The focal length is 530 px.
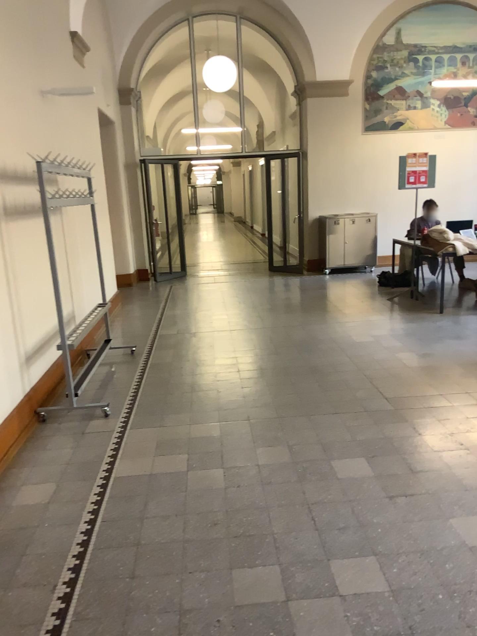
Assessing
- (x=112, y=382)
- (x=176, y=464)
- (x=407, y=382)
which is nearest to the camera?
(x=176, y=464)

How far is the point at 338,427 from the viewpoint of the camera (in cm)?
336

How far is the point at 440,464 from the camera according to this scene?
9.25ft

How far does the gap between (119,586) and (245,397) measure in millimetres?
1975

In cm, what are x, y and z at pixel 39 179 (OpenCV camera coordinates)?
(-119, -80, 317)

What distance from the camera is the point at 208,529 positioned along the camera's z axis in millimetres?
2404

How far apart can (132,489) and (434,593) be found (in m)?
1.52

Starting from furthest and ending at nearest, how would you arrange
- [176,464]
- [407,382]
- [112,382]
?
[112,382], [407,382], [176,464]

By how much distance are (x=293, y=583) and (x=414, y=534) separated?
61 centimetres

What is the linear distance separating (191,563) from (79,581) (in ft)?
1.48

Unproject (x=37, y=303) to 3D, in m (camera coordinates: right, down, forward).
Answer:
(-1.43, -0.06, 3.74)

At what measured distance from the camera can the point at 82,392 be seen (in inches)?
161

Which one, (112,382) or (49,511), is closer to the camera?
(49,511)

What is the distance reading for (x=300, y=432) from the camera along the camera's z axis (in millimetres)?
3318

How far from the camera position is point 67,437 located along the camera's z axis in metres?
3.38

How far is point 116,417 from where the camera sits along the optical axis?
3668 mm

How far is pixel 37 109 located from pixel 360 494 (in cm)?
379

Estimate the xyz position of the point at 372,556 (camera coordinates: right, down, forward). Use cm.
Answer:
(56, 101, 217)

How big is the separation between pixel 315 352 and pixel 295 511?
2.42 metres

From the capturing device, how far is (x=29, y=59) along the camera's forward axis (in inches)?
161

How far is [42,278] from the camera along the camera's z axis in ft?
12.5

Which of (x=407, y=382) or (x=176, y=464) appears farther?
(x=407, y=382)
